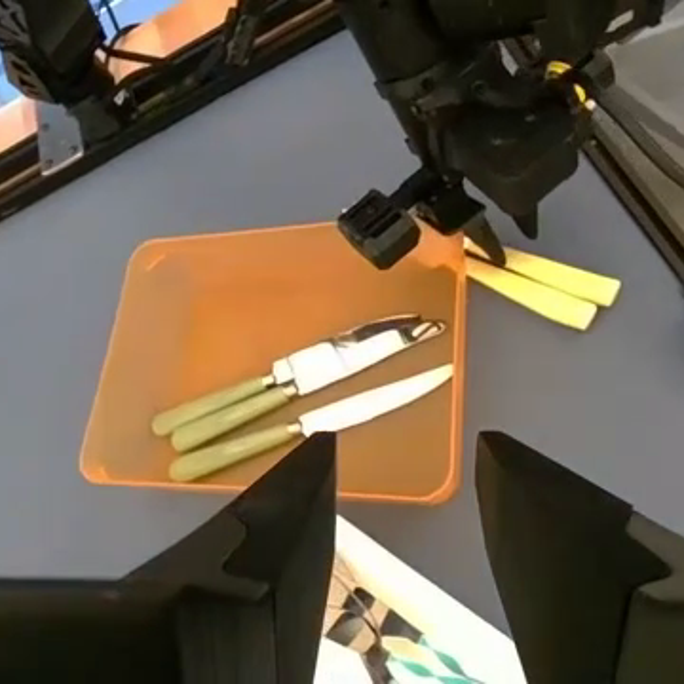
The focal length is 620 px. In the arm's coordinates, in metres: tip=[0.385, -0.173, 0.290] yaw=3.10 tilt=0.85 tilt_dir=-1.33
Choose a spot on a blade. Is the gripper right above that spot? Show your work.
Blade: at (382, 399)
Where the gripper would land: (518, 592)
Gap right in the image ≈ -0.076 m
Gap up in the image ≈ 0.127 m
Image right, in the arm's axes = (cos(yaw), sin(yaw)) = (cos(3.10), sin(3.10)) = (-0.999, 0.042)
Image up, in the arm's axes = (-sin(yaw), cos(yaw)) = (-0.042, -0.999)
Move = gap right · image right + gap up · image up = -0.076 · (-0.999, 0.042) + 0.127 · (-0.042, -0.999) = (0.071, -0.130) m
Target = tip + move = (0.385, -0.173) + (0.071, -0.130) = (0.456, -0.303) m
Length of the move = √(0.071² + (-0.130)²) = 0.148 m
Lined up (within 0.02 m)? 0.148 ≥ 0.02, so no
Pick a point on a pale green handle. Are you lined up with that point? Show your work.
Pale green handle: at (225, 455)
Where the gripper would land: (518, 592)
Gap right in the image ≈ -0.194 m
Gap up in the image ≈ 0.096 m
Image right, in the arm's axes = (cos(yaw), sin(yaw)) = (cos(3.10), sin(3.10)) = (-0.999, 0.042)
Image up, in the arm's axes = (-sin(yaw), cos(yaw)) = (-0.042, -0.999)
Move = gap right · image right + gap up · image up = -0.194 · (-0.999, 0.042) + 0.096 · (-0.042, -0.999) = (0.190, -0.104) m
Target = tip + move = (0.385, -0.173) + (0.190, -0.104) = (0.575, -0.277) m
Length of the move = √(0.190² + (-0.104)²) = 0.217 m
Lined up (within 0.02 m)? 0.217 ≥ 0.02, so no
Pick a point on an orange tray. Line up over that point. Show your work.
Orange tray: at (242, 295)
Where the gripper would land: (518, 592)
Gap right in the image ≈ -0.192 m
Gap up in the image ≈ 0.230 m
Image right, in the arm's axes = (cos(yaw), sin(yaw)) = (cos(3.10), sin(3.10)) = (-0.999, 0.042)
Image up, in the arm's axes = (-sin(yaw), cos(yaw)) = (-0.042, -0.999)
Move = gap right · image right + gap up · image up = -0.192 · (-0.999, 0.042) + 0.230 · (-0.042, -0.999) = (0.182, -0.238) m
Target = tip + move = (0.385, -0.173) + (0.182, -0.238) = (0.567, -0.411) m
Length of the move = √(0.182² + (-0.238)²) = 0.300 m
Lined up already (within 0.02 m)? 0.300 ≥ 0.02, so no
